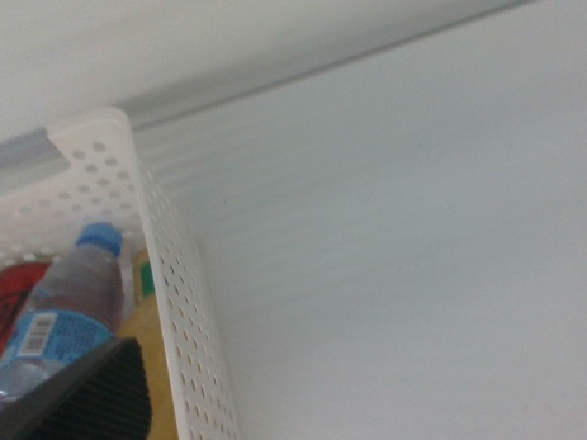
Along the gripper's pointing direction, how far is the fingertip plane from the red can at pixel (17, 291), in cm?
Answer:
The approach-axis offset between the TCP and the red can at pixel (17, 291) is 30 centimetres.
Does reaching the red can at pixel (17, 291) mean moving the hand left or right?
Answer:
Horizontally, the red can at pixel (17, 291) is offset from the gripper to the left.
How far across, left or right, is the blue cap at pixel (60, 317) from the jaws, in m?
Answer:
The left-right offset of the blue cap at pixel (60, 317) with respect to the end effector is 0.19 metres to the left.
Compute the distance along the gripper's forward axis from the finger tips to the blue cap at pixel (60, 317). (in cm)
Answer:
The axial distance from the jaws to the blue cap at pixel (60, 317) is 22 centimetres.
